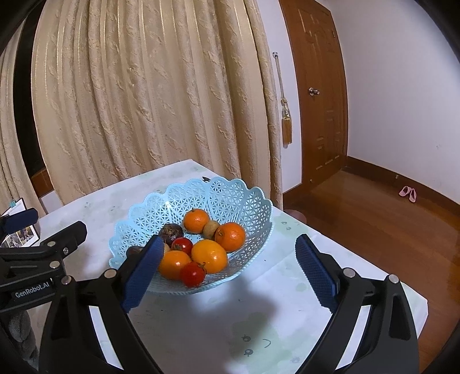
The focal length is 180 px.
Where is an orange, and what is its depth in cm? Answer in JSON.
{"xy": [230, 235], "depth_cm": 20.1}
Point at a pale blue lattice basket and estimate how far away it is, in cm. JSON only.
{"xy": [227, 200], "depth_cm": 28.2}
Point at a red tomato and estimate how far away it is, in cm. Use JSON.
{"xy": [192, 273], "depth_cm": 15.9}
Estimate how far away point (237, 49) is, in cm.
67.6
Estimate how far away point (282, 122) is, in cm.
112.9
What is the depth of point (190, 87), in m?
0.672
